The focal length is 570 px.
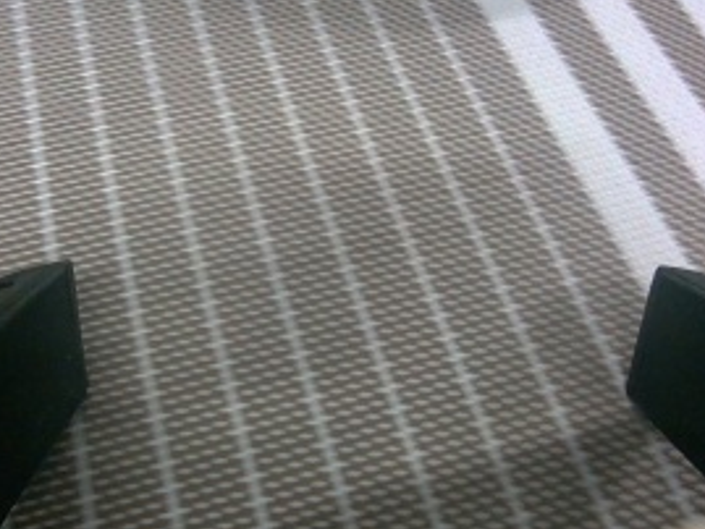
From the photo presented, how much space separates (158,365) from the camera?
0.094 metres

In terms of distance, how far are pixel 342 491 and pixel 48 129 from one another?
9.0 cm

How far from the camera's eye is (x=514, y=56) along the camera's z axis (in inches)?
5.06

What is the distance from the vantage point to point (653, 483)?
3.73 inches

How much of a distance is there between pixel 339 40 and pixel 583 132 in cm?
5.5

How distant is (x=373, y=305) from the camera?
102 mm

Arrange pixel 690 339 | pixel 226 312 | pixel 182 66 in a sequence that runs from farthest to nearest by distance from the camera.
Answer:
pixel 182 66
pixel 226 312
pixel 690 339

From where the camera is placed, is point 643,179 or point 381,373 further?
point 643,179

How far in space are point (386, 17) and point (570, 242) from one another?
2.55 inches

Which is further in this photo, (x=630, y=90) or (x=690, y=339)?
(x=630, y=90)

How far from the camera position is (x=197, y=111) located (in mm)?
116

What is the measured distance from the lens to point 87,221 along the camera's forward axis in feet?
0.341

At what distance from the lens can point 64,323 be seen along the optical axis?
77 millimetres

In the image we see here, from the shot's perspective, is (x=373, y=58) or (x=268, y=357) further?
(x=373, y=58)

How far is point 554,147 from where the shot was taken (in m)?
0.119

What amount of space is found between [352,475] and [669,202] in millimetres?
81

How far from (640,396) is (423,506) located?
0.129ft

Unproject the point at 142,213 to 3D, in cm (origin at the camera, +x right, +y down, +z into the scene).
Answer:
(-4.0, -1.0, 10.5)

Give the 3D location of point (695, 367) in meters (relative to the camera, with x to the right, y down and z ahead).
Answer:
(0.045, 0.014, 0.078)

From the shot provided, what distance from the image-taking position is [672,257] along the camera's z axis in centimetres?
11.1

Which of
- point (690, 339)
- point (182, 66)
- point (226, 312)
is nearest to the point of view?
point (690, 339)

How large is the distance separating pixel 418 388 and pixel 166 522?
45mm

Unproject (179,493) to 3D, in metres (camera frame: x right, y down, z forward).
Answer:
(-0.027, 0.036, 0.087)
